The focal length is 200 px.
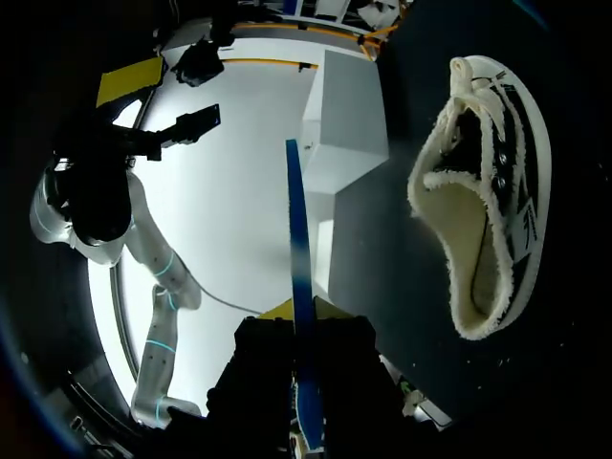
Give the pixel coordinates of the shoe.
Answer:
[488,192]

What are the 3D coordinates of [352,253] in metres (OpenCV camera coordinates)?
(0.119, 0.071, 0.518)

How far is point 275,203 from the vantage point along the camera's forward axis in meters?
1.532

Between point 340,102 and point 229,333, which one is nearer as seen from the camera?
point 340,102

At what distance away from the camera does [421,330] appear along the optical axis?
0.222 m

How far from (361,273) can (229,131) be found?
5.183ft

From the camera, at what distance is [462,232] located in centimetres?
13.5

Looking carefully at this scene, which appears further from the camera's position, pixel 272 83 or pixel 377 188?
pixel 272 83

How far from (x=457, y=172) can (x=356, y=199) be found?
1.416ft

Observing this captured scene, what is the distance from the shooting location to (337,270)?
63.2cm

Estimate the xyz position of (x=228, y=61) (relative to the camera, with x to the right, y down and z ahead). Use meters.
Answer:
(-0.574, -1.202, 1.021)

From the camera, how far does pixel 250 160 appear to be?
1.506 meters

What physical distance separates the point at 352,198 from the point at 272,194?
107.1 cm

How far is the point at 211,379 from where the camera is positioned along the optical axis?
1.373m

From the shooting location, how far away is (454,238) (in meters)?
0.135

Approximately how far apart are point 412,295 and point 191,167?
1.710 m

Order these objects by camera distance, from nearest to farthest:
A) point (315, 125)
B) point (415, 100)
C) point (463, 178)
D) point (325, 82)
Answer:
point (463, 178)
point (415, 100)
point (325, 82)
point (315, 125)

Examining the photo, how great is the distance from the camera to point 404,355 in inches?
9.55
